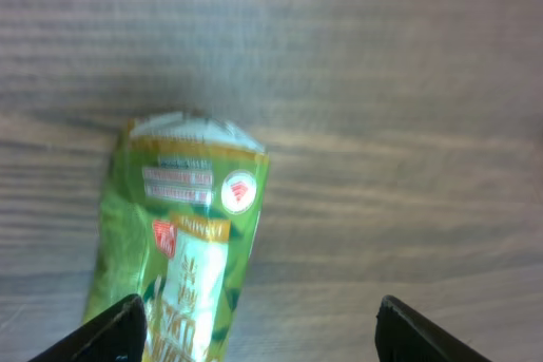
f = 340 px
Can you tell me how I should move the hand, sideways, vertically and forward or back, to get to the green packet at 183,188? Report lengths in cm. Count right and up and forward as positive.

(-2.7, +2.0, +3.9)

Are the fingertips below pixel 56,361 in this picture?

no

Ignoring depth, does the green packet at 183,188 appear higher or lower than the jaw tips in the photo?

higher

